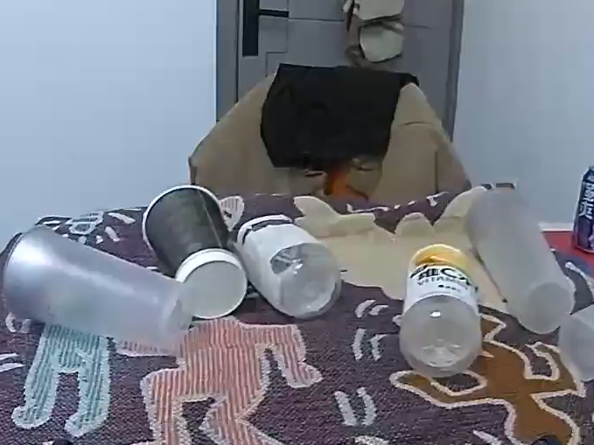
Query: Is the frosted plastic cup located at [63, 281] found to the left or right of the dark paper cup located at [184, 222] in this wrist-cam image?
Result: Left.
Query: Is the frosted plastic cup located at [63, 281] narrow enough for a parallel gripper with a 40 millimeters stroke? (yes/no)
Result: No.
